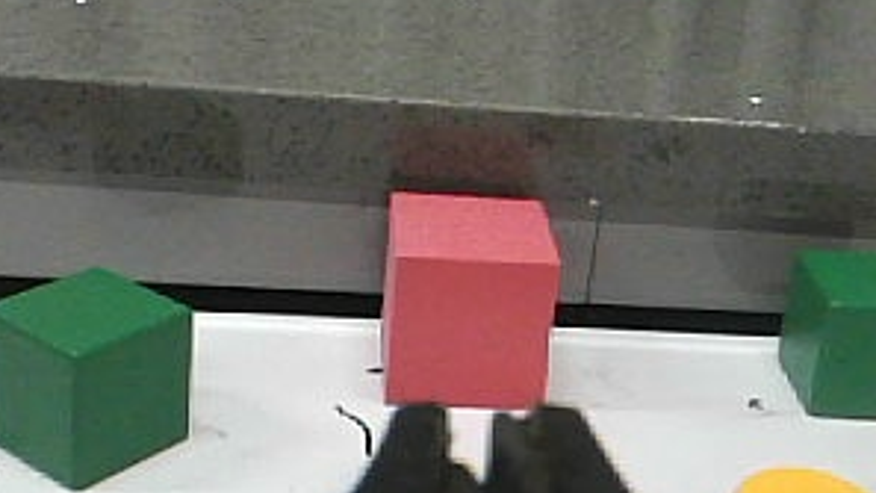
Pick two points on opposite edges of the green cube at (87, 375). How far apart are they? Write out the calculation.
Real size ≈ 7.1 cm
Opposite edges: (87, 273), (87, 485)
Apparent size = 485 − 273 = 212 px
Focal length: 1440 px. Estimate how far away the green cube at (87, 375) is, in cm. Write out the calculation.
Depth = focal length × real size / apparent size = 1440 × 7.1 / 212 = 48.2 cm
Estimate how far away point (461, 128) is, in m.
0.57
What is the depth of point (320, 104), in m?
0.56
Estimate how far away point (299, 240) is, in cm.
58.7
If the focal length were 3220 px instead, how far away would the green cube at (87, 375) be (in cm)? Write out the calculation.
Depth = focal length × real size / apparent size = 3220 × 7.1 / 212 = 107.8 cm
